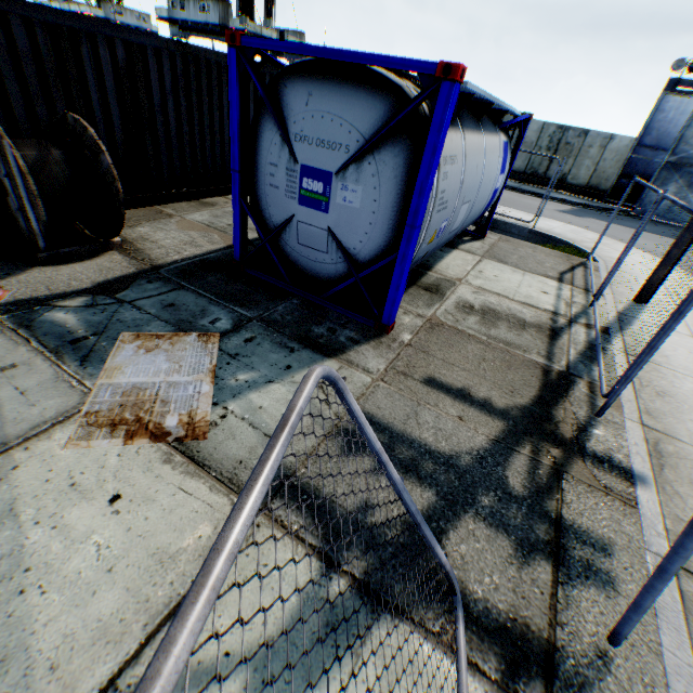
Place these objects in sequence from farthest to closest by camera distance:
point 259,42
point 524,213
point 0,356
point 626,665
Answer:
1. point 524,213
2. point 259,42
3. point 0,356
4. point 626,665

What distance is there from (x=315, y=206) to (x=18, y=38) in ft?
16.8

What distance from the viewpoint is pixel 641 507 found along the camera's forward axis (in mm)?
3184

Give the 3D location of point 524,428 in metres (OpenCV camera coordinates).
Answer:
(1.95, 0.90, 3.79)

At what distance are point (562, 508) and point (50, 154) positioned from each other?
7.31 meters

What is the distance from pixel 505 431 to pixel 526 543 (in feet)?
3.93

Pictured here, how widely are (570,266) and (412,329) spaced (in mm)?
6497

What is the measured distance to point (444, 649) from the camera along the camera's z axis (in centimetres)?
191

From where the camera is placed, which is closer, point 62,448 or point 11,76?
point 62,448

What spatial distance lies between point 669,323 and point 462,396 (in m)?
2.10

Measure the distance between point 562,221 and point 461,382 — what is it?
14757mm

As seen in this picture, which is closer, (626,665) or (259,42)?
(626,665)

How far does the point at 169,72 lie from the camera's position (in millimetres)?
6957

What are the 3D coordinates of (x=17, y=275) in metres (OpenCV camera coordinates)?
(-4.41, -0.95, 4.65)

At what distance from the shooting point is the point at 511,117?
21625mm

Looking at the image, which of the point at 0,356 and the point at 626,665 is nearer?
the point at 626,665

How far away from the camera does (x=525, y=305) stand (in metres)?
6.52

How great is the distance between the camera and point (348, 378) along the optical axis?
13.1 feet

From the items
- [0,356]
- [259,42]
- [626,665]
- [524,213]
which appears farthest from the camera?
[524,213]

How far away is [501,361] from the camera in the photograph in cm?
482

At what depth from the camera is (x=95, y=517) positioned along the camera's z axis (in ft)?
7.84

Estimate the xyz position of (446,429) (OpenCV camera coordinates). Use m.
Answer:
(1.04, 0.86, 3.60)

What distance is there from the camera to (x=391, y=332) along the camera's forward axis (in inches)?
196
